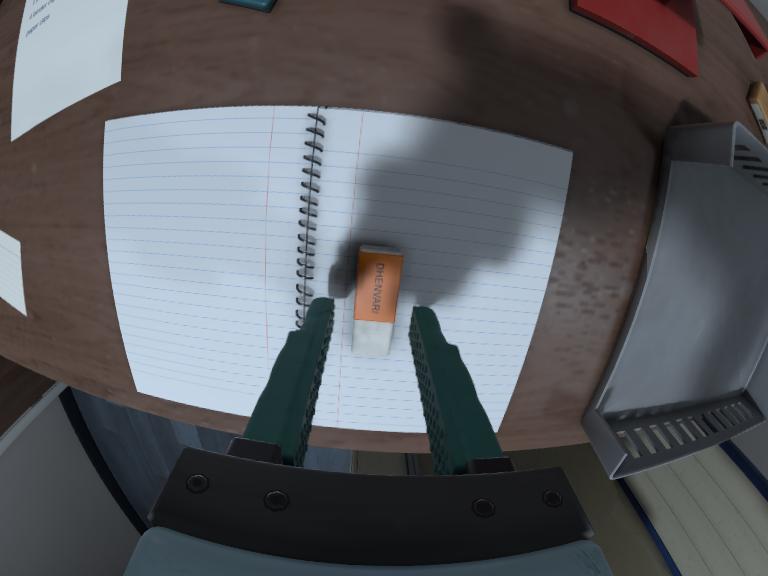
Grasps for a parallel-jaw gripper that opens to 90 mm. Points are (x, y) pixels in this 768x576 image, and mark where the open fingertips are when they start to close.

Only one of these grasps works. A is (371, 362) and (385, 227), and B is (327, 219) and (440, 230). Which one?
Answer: A

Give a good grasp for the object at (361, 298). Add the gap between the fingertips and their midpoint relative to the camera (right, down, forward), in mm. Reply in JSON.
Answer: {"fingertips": [[334, 296], [415, 303]], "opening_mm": 45, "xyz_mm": [-5, 7, 186]}

